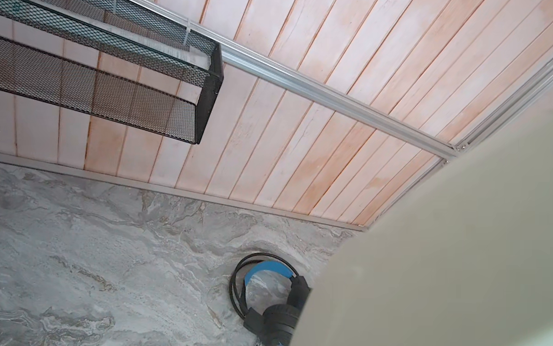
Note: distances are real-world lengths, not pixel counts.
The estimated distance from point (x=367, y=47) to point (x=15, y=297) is 75.9 cm.
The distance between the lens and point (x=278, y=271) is 75.3 cm.
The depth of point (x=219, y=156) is 77.9 cm.
